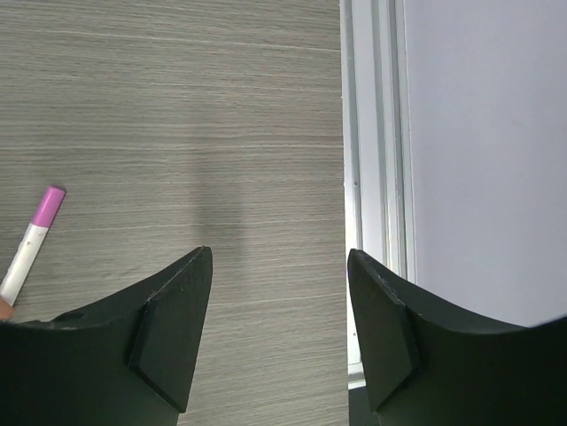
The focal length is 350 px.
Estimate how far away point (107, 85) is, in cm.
27.6
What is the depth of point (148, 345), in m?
0.081
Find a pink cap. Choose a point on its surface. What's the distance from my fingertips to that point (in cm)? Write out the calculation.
Where the fingertips would meet: at (278, 254), depth ≈ 14.9 cm
Pink cap: at (51, 200), depth ≈ 25.7 cm
Ahead = object depth − fingertip depth = 25.7 − 14.9 = 10.8 cm
Right of the fingertips ≈ -17.2 cm
Down from the fingertips ≈ -2.7 cm
Distance = √(ahead² + right² + down²) = √(10.8² + (-17.2)² + (-2.7)²) = 20.5 cm
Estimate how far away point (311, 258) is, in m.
0.318
